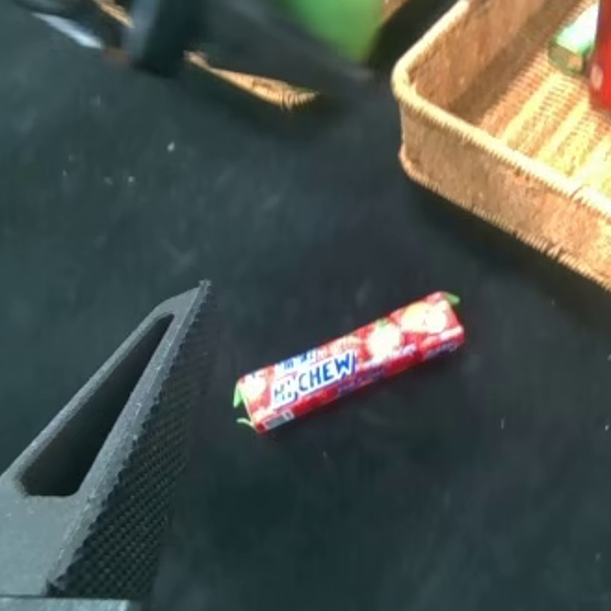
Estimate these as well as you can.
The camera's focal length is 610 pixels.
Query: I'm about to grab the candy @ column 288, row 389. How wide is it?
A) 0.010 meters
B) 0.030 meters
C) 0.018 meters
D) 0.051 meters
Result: B
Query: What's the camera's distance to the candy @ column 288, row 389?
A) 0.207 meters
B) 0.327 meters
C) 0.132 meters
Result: B
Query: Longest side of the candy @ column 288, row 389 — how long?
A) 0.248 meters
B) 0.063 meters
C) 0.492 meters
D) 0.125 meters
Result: D
